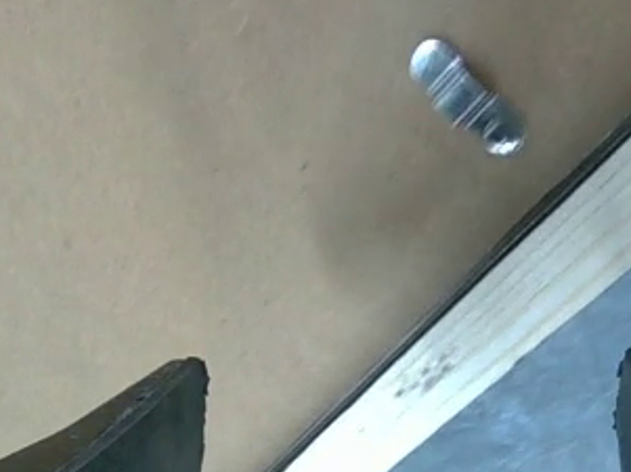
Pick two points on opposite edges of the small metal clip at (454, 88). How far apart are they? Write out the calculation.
Physical size: about 2.4 cm
Endpoints: (416, 48), (515, 151)
Size in the image = sqrt((515 - 416)^2 + (151 - 48)^2) = 143 px
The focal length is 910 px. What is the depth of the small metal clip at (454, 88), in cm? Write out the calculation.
Distance = focal length * physical size / size in the image = 910 * 2.4 / 143 = 15.3 cm
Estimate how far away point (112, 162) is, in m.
0.183
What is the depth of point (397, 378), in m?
0.173
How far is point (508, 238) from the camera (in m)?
0.161
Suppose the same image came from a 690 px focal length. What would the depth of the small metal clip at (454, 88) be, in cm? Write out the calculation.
Distance = focal length * physical size / size in the image = 690 * 2.4 / 143 = 11.6 cm
